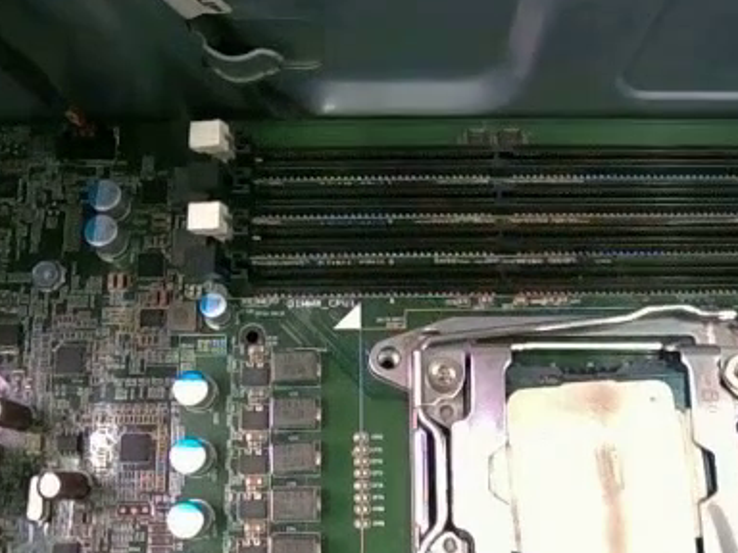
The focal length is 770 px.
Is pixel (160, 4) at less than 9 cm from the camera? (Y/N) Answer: N
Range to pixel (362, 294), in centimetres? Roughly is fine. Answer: 18 cm
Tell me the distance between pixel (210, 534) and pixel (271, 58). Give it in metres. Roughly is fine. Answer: 0.11 m
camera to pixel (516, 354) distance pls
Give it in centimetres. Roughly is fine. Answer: 18 cm
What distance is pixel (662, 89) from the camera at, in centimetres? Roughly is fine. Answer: 19 cm
